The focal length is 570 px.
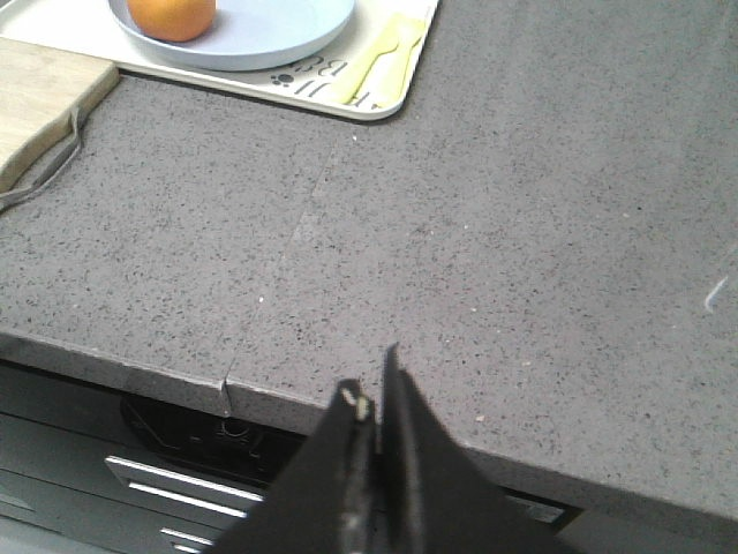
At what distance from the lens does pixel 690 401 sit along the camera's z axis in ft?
1.07

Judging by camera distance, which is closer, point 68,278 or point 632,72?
point 68,278

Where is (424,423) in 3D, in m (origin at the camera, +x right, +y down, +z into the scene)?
(0.010, 0.026, 0.091)

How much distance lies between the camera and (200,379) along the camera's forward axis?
12.36 inches

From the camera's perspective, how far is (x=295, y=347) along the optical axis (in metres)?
0.33

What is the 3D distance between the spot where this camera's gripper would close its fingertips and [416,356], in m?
0.22

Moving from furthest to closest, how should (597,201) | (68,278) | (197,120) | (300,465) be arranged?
(197,120), (597,201), (68,278), (300,465)

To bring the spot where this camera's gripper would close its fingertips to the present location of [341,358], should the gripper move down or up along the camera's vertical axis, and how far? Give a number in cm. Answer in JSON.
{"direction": "down", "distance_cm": 2.3}

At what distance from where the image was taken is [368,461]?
0.09m

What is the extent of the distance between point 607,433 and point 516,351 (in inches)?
2.52

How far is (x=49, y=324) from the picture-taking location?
330mm

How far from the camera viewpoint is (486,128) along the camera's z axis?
1.558 feet

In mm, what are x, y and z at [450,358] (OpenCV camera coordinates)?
(50, 56, 333)

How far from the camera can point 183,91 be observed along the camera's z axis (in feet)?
1.56

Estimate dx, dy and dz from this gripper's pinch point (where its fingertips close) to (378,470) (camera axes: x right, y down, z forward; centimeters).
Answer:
(-0.1, 0.6, -1.1)

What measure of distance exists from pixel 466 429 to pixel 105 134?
341 mm

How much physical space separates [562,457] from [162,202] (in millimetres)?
299

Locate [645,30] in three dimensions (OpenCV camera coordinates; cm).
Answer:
(29.2, -24.3, 59.8)

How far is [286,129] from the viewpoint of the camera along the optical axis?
45.4cm

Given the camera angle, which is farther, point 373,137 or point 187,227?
point 373,137

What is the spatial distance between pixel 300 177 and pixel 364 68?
14.9 cm

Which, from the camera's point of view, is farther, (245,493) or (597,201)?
(245,493)

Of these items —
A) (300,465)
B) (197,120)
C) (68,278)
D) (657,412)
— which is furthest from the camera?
(197,120)

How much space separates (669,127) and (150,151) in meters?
0.43

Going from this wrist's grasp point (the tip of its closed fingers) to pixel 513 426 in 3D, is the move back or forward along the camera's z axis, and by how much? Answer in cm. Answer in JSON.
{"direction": "forward", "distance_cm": 19.3}

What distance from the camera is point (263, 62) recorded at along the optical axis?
479 mm

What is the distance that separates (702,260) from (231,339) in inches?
12.63
